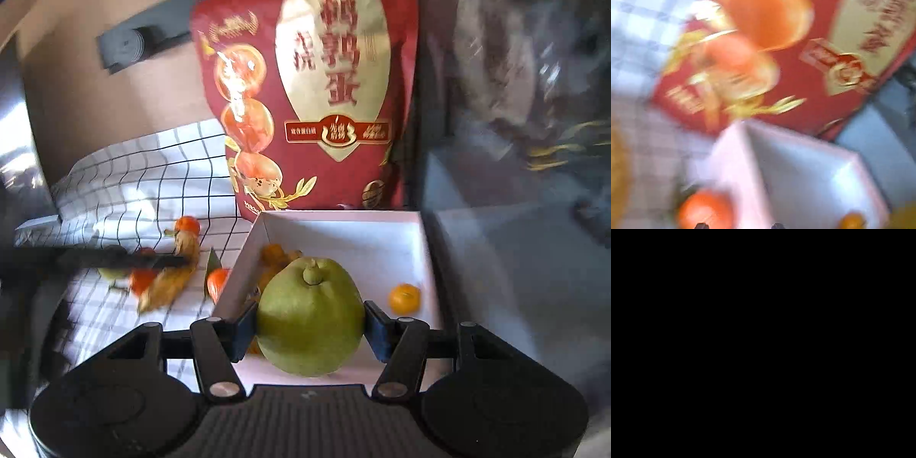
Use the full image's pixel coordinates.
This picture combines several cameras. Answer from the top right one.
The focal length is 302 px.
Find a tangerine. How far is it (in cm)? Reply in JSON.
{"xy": [706, 214], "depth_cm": 24.3}
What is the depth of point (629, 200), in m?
0.255
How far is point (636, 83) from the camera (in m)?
0.332
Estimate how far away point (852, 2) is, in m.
0.260
